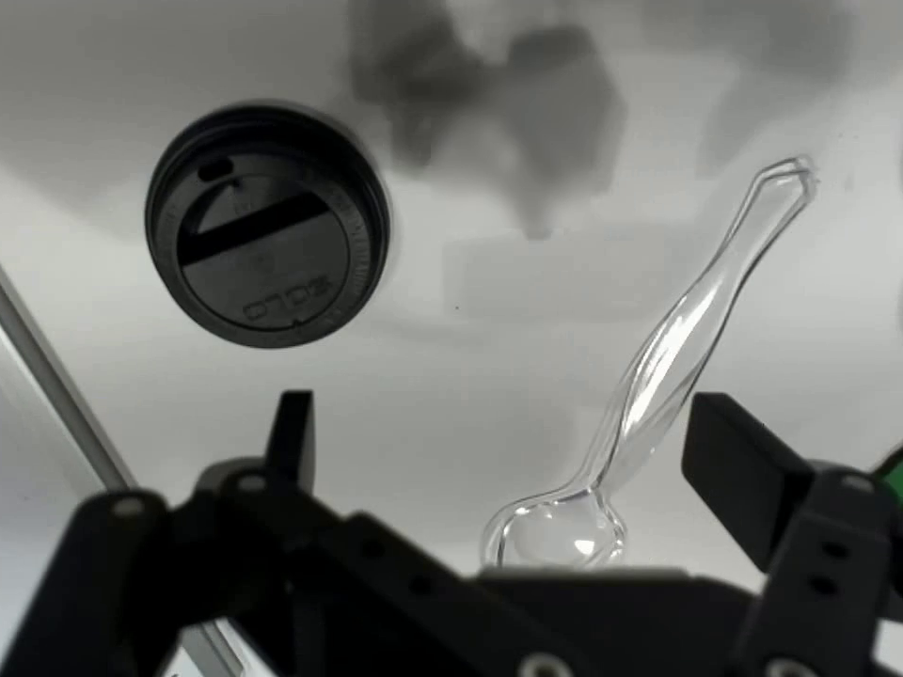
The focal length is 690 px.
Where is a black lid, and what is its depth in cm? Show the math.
Location: (264, 203)
Edge pixels: (147, 210), (387, 244)
Size in the image = √((387 - 147)² + (244 - 210)²) = 242 px
Actual size ≈ 7.4 cm
Distance from the camera = focal length × actual size / size in the image = 690 × 7.4 / 242 = 21.1 cm
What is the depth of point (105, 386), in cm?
25.6
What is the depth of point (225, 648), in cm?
33.2
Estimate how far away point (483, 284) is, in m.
0.24
